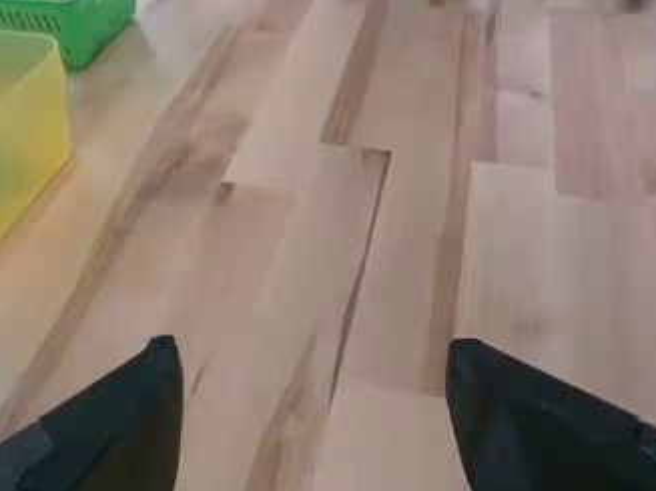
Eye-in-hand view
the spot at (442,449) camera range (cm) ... 24.6
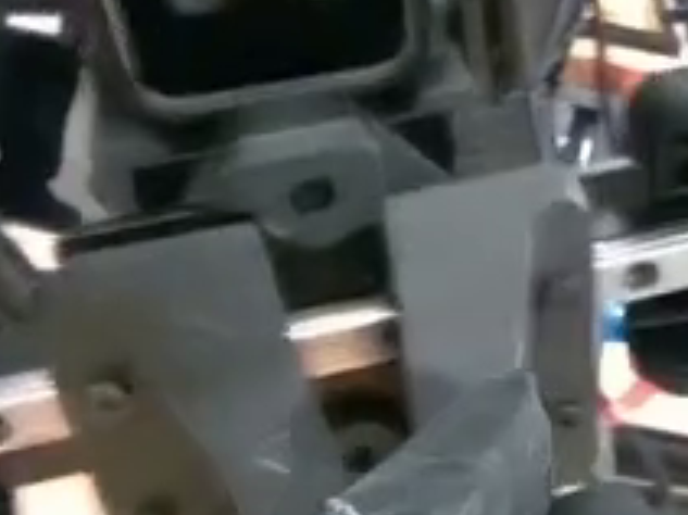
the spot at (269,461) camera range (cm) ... 13.8
